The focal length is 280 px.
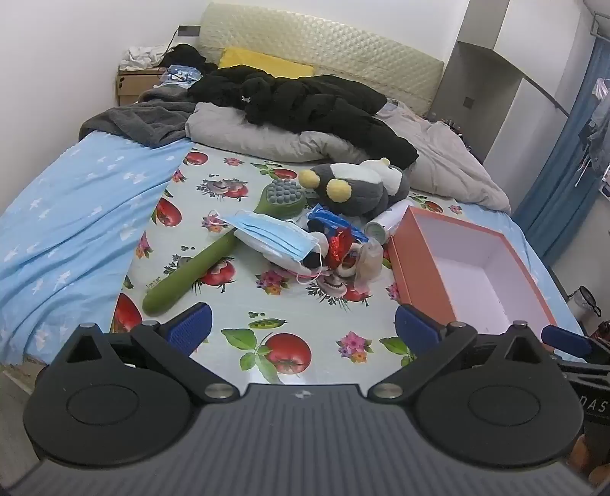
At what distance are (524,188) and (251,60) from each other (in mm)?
2536

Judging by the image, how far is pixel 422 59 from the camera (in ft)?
5.699

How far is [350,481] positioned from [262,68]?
1.964 metres

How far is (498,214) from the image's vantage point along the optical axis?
101.7cm

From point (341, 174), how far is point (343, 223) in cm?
14.4

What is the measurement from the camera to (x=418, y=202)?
0.873m

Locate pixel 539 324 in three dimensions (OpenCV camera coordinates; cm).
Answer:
(50.5, 18.1, 43.7)

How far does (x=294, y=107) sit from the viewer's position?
0.857 m

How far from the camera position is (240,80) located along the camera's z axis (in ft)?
3.186

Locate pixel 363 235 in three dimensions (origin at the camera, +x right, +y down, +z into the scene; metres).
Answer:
(0.120, -0.009, 0.580)

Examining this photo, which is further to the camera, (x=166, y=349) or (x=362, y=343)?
(x=362, y=343)

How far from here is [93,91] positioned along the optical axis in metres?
1.181

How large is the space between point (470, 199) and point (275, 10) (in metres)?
1.755

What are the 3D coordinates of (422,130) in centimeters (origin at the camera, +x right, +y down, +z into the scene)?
(59.9, -55.6, 129.0)

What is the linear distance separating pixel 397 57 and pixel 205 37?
1.415 metres

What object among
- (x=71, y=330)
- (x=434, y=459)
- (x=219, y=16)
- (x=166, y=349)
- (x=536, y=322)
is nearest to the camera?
(x=434, y=459)

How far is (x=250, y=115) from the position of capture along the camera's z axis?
2.789 ft

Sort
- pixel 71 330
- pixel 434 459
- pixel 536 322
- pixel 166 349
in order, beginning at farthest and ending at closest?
pixel 536 322 → pixel 71 330 → pixel 166 349 → pixel 434 459

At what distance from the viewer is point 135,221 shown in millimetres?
499

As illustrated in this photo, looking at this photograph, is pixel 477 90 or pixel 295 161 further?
pixel 477 90

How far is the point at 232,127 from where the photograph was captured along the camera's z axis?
0.835 meters

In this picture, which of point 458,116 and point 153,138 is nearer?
point 153,138

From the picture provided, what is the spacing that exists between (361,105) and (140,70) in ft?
4.791
